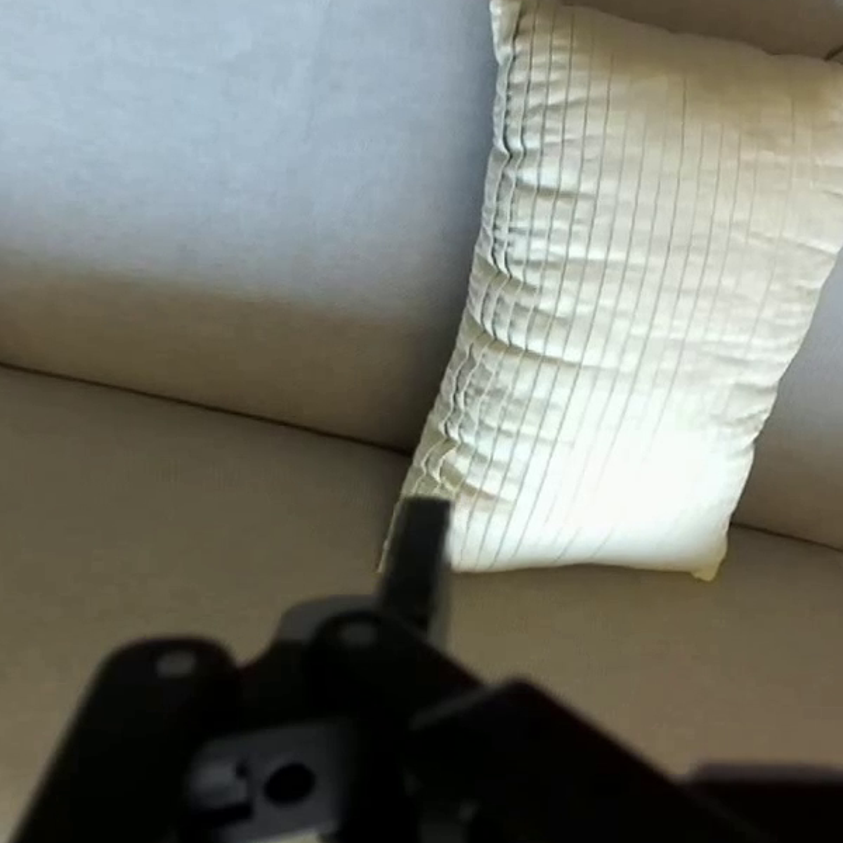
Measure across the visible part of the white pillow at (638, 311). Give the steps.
Physical size: about 37.5 cm
Edge pixels: (593, 562), (688, 37)
Size in the image = sqrt((688 - 593)^2 + (562 - 37)^2) = 534 px
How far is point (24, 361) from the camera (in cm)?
83.2
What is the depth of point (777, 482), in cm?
90.5
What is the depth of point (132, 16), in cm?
69.6
